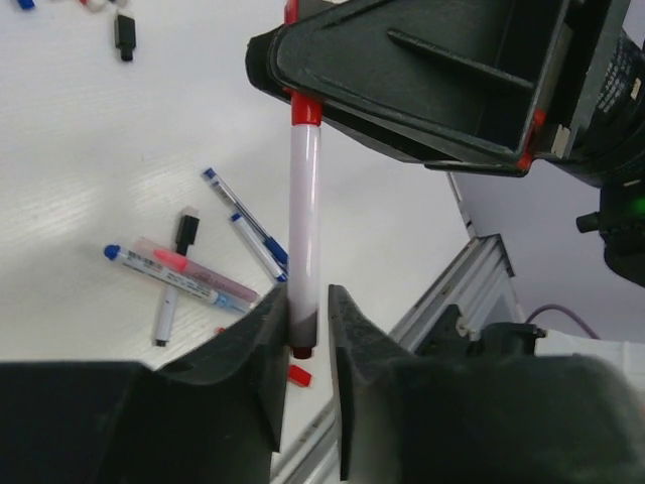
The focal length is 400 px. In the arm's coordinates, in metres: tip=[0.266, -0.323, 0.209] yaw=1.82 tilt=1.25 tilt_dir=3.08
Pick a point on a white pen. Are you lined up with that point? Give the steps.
White pen: at (304, 202)
Where the gripper would land if lowered vertically: (137, 316)
Offset right in the picture: about -0.020 m, after correcting for the viewing angle (in raw pixels, the point is right of the landing spot)
Offset up in the picture: about 0.025 m
Picture right, in the arm's axes = (cos(yaw), sin(yaw)) = (cos(1.82), sin(1.82)) = (-0.247, 0.969)
Picture up, in the arm's axes = (-sin(yaw), cos(yaw)) = (-0.969, -0.247)
Move = offset right * picture right + offset up * picture up = -0.020 * (-0.247, 0.969) + 0.025 * (-0.969, -0.247) = (-0.019, -0.026) m
New position = tip + move = (0.266, -0.323) + (-0.019, -0.026) = (0.247, -0.349) m
Distance to move = sqrt((-0.019)^2 + (-0.026)^2) = 0.032 m
Lined up (within 0.02 m)? 0.032 >= 0.02, so no
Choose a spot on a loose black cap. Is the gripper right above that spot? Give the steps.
Loose black cap: at (124, 34)
Where the gripper would land if lowered vertically: (137, 316)
Offset right in the picture: about -0.039 m
Offset up in the picture: about 0.211 m
Picture right, in the arm's axes = (cos(yaw), sin(yaw)) = (cos(1.82), sin(1.82)) = (-0.247, 0.969)
Picture up, in the arm's axes = (-sin(yaw), cos(yaw)) = (-0.969, -0.247)
Move = offset right * picture right + offset up * picture up = -0.039 * (-0.247, 0.969) + 0.211 * (-0.969, -0.247) = (-0.195, -0.090) m
New position = tip + move = (0.266, -0.323) + (-0.195, -0.090) = (0.071, -0.413) m
Distance to move = sqrt((-0.195)^2 + (-0.090)^2) = 0.215 m
Lined up (within 0.02 m)? 0.215 >= 0.02, so no
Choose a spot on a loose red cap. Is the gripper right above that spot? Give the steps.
Loose red cap: at (299, 376)
Where the gripper would land if lowered vertically: (137, 316)
Offset right in the picture: about 0.149 m
Offset up in the picture: about -0.049 m
Picture right, in the arm's axes = (cos(yaw), sin(yaw)) = (cos(1.82), sin(1.82)) = (-0.247, 0.969)
Picture up, in the arm's axes = (-sin(yaw), cos(yaw)) = (-0.969, -0.247)
Move = offset right * picture right + offset up * picture up = 0.149 * (-0.247, 0.969) + (-0.049) * (-0.969, -0.247) = (0.011, 0.156) m
New position = tip + move = (0.266, -0.323) + (0.011, 0.156) = (0.277, -0.167) m
Distance to move = sqrt(0.011^2 + 0.156^2) = 0.156 m
Lined up (within 0.02 m)? 0.156 >= 0.02, so no
